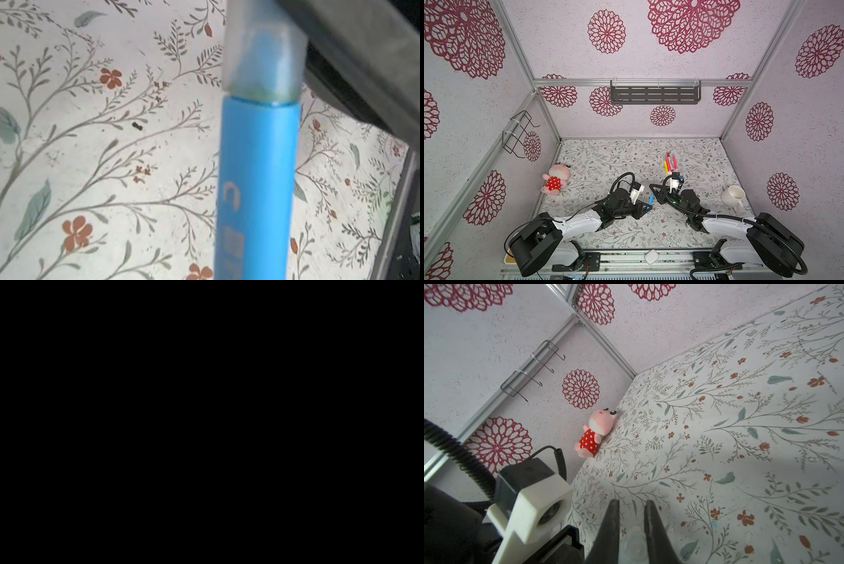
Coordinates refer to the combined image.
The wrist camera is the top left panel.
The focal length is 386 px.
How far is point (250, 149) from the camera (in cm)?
6.5
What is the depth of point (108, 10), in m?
0.255
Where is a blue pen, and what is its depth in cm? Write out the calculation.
Location: (251, 256)
Opposite edges: (217, 213), (291, 218)
Apparent size = √((291 - 217)² + (218 - 213)²) = 74 px
Physical size ≈ 1.3 cm
Distance = focal length × physical size / apparent size = 386 × 1.3 / 74 = 6.8 cm
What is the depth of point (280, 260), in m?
0.069
